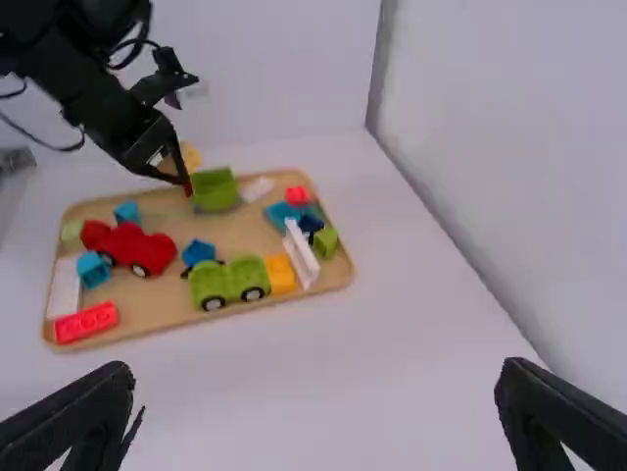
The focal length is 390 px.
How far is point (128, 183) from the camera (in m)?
0.651
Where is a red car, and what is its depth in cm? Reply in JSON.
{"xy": [133, 249], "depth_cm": 49.4}
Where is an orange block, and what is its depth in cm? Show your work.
Location: (280, 273)
Opposite edges: (277, 253), (286, 294)
Size in pixels = √((286 − 277)² + (294 − 253)²) = 42 px
Real size ≈ 5.8 cm
Depth = focal length × real size / size in pixels = 390 × 5.8 / 42 = 53.9 cm
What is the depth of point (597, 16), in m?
0.351
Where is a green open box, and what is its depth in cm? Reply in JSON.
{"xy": [216, 189], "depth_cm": 58.2}
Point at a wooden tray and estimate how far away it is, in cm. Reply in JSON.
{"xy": [196, 305], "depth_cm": 45.5}
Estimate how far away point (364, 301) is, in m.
0.494
